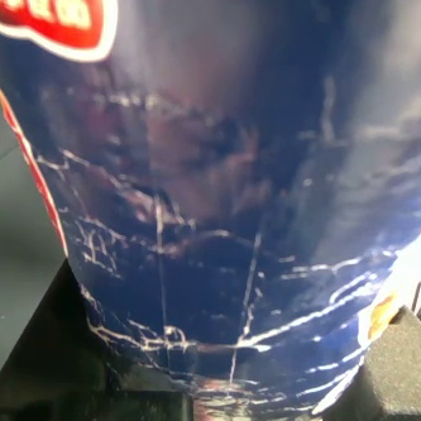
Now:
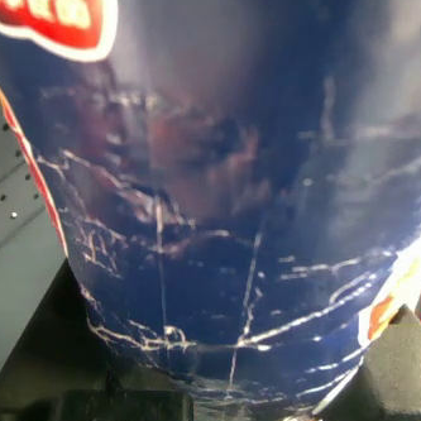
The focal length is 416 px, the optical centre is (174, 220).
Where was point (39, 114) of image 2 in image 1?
on the gripper
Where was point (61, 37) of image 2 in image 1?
on the gripper
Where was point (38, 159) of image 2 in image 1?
on the gripper
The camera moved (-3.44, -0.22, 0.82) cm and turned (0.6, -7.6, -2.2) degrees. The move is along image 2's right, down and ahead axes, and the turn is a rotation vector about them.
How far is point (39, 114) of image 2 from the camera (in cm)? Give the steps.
Match in image 1: it moves with the camera, so can't triangulate
Depth by eye ≈ 4.8 cm
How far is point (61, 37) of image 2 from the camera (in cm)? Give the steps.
Match in image 1: it moves with the camera, so can't triangulate
Depth by eye ≈ 4.1 cm
